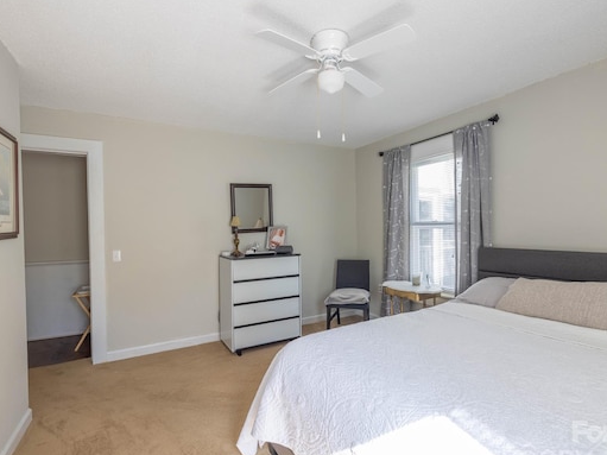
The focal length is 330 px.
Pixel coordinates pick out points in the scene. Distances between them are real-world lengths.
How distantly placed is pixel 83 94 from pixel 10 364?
2.03 meters

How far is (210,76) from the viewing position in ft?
7.83

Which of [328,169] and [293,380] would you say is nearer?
[293,380]

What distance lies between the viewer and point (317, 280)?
4.35 meters

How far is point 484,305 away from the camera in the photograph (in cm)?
236

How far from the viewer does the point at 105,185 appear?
3.23 m

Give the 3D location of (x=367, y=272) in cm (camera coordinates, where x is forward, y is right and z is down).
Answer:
(415, 83, 59)

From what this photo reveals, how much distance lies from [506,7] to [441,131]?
170 cm

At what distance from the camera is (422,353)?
1556mm

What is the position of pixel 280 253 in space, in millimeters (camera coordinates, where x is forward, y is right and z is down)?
(3691, -251, 300)

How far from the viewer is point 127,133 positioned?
3.32 meters

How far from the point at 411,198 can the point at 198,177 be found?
2.39 metres

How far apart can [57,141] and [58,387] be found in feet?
6.93

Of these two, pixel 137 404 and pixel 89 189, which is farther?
pixel 89 189

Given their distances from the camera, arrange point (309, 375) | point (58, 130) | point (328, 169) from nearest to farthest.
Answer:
point (309, 375)
point (58, 130)
point (328, 169)

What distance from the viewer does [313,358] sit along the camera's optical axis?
1585 mm

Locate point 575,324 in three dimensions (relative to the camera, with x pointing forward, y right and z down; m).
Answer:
(1.86, 1.61, 0.58)

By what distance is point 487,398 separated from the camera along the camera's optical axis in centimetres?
113

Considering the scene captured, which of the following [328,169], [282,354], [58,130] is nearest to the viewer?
[282,354]

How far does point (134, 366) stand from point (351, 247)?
2.90 metres

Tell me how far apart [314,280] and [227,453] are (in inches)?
102

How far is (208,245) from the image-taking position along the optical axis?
369cm

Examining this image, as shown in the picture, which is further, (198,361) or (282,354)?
(198,361)
